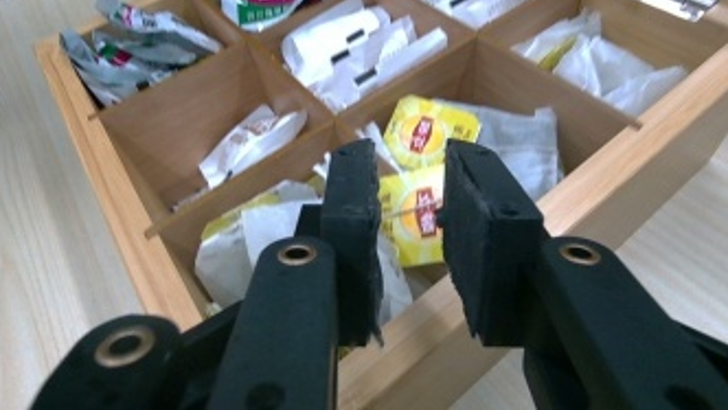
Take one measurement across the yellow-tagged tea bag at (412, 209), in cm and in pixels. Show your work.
Real size: about 2.8 cm
Opposite edges: (412, 172), (412, 264)
Apparent size = 264 - 172 = 92 px
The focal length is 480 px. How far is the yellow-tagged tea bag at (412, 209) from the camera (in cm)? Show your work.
Depth = focal length * real size / apparent size = 480 * 2.8 / 92 = 14.6 cm
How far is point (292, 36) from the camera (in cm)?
21.8
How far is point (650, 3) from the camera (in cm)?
19.9
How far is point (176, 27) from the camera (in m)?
0.230
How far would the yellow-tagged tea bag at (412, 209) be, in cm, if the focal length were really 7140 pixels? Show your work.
Depth = focal length * real size / apparent size = 7140 * 2.8 / 92 = 217.3 cm
